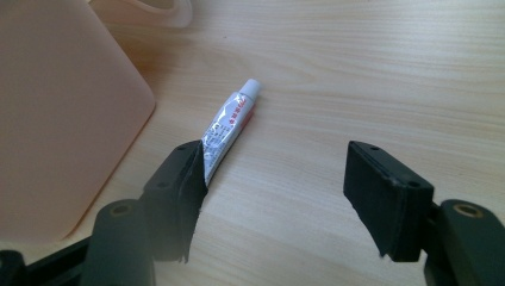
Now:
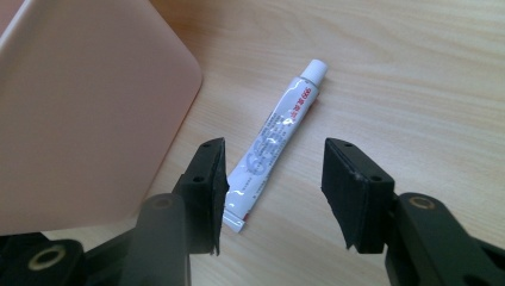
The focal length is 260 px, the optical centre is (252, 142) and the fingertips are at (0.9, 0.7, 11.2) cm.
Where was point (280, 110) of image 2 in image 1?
[220, 119]
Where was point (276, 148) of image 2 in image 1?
[217, 153]
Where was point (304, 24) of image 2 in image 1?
[244, 60]
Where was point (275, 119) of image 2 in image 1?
[215, 126]
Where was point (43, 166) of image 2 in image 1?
out of view
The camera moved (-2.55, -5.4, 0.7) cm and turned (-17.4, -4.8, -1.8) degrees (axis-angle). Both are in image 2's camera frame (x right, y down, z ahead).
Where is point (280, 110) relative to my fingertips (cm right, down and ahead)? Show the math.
In image 1: (220, 119)
Lens distortion: small
Without the rotation = (220, 119) rotated by (17.4, 4.8, 1.8) degrees = (243, 34)
Parallax in y = 34 - 110 = -76 px
Pixels from centre = 34 - 142 = -108 px
Depth = (focal length × move down - pixels from centre × move ahead) / parallax = (260 × (-5.4) - (-108) × 0.7) / (-76) = (-1404 - (-75.6)) / (-76) = -1328.4 / (-76) = 17.5 cm
Right of the camera = (x - centre x) × depth / focal length = (280 - 252) × 17.5 / 260 = 1.9 cm
Down from the camera = (y - centre y) × depth / focal length = (110 - 142) × 17.5 / 260 = -2.2 cm
From the fingertips = (right, down, depth) - fingertips = (1.9, -2.2, 17.5) - (0.9, 0.7, 11.2) = (1.0, -2.9, 6.3) cm
Would closing now pinch that exact spot? no
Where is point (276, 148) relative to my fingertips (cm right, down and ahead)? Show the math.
In image 1: (217, 153)
Lens distortion: small
Without the rotation = (217, 153) rotated by (17.4, 4.8, 1.8) degrees = (239, 72)
Parallax in y = 72 - 148 = -76 px
Pixels from centre = 72 - 142 = -70 px
Depth = (focal length × move down - pixels from centre × move ahead) / parallax = (260 × (-5.4) - (-70) × 0.7) / (-76) = (-1404 - (-49)) / (-76) = -1355 / (-76) = 17.8 cm
Right of the camera = (x - centre x) × depth / focal length = (276 - 252) × 17.8 / 260 = 1.6 cm
Down from the camera = (y - centre y) × depth / focal length = (148 - 142) × 17.8 / 260 = 0.4 cm
From the fingertips = (right, down, depth) - fingertips = (1.6, 0.4, 17.8) - (0.9, 0.7, 11.2) = (0.7, -0.3, 6.6) cm
Would closing now pinch that exact spot? no
